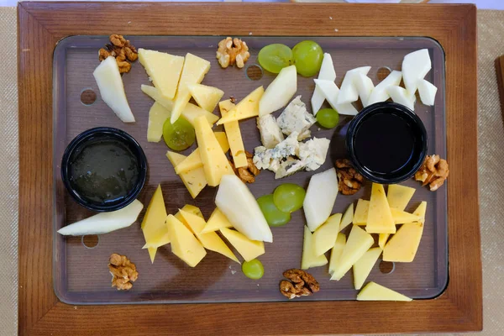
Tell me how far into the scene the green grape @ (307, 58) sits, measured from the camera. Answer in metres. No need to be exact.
0.56

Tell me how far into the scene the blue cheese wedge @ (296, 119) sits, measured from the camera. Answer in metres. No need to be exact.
0.55

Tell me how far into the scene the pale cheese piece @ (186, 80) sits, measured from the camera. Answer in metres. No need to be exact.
0.55

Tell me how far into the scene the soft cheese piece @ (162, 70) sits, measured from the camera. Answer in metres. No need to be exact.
0.55

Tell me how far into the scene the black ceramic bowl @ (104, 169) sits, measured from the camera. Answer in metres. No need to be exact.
0.54

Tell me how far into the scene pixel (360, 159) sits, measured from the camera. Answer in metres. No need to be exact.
0.54

